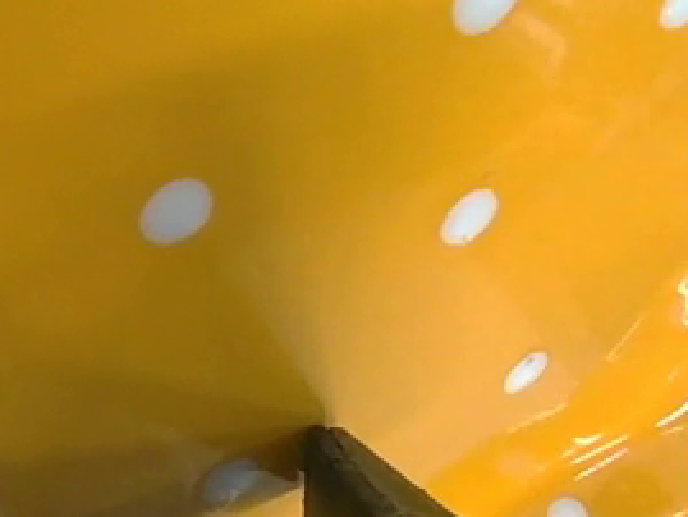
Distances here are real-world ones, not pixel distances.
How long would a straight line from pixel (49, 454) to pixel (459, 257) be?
0.055m.
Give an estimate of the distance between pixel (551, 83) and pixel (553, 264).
0.030m.
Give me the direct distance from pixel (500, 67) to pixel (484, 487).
0.075m.
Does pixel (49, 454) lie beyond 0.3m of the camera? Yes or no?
No.
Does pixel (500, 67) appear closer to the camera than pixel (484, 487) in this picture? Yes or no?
Yes.
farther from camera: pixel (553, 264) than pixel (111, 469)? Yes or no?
Yes.
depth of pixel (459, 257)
0.139m.
